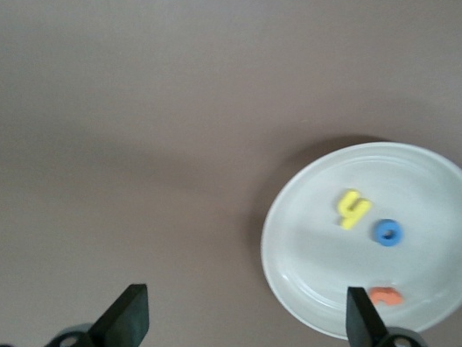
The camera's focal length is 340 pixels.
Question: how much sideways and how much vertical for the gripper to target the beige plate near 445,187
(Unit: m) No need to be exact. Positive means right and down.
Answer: [0.16, -0.03]

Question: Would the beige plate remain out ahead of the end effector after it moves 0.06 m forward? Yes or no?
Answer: yes

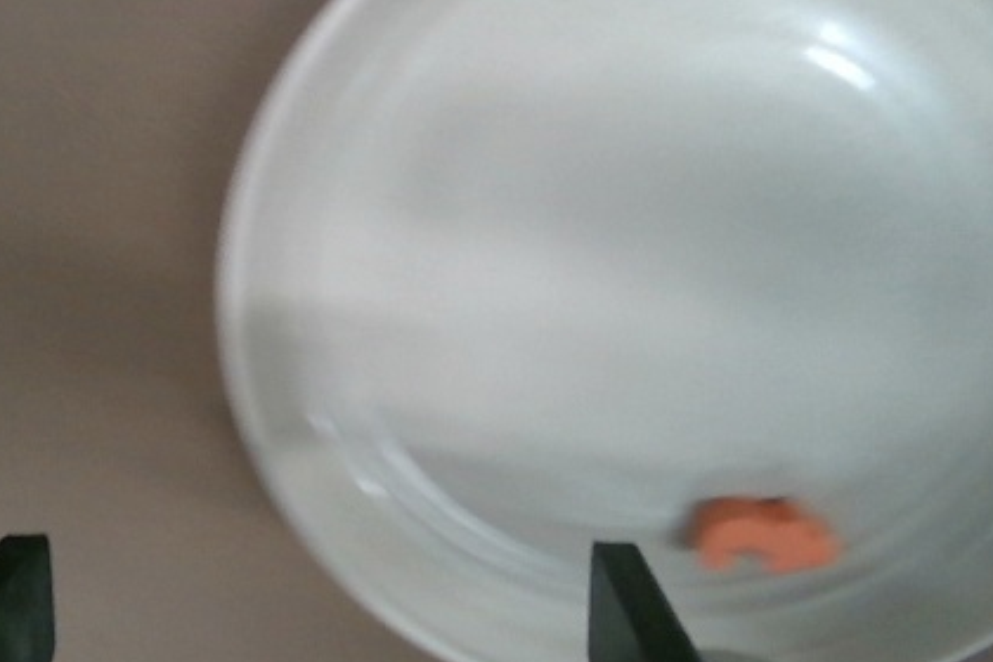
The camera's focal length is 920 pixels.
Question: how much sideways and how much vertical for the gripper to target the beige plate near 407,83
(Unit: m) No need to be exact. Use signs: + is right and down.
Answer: [0.01, -0.09]

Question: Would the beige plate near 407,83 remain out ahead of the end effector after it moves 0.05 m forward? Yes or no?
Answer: no

